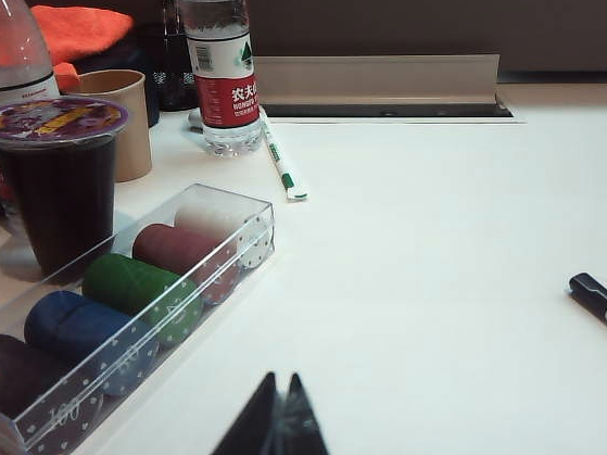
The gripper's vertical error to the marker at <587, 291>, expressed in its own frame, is 13.0 centimetres down.
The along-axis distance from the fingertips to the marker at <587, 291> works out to 18.7 centimetres.
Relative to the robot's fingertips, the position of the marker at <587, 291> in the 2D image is higher.
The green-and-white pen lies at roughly 45.6 centimetres from the camera.
